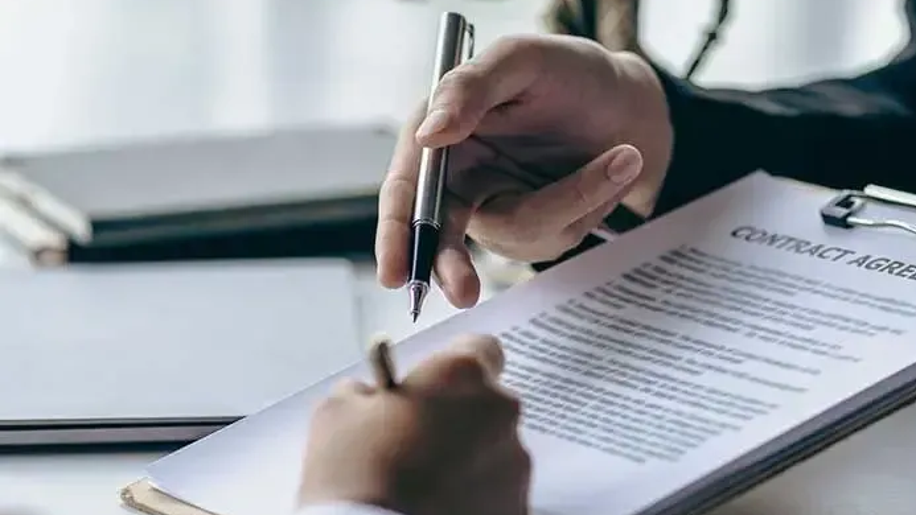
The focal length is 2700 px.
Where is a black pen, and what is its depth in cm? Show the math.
Location: (434, 168)
Edge pixels: (413, 321), (455, 12)
Size in pixels = sqrt((455 - 413)^2 + (321 - 12)^2) = 312 px
Actual size ≈ 13.8 cm
Depth = focal length * actual size / size in pixels = 2700 * 13.8 / 312 = 119.4 cm
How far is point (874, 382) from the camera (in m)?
1.030
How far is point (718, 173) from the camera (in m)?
1.342
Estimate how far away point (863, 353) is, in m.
1.052
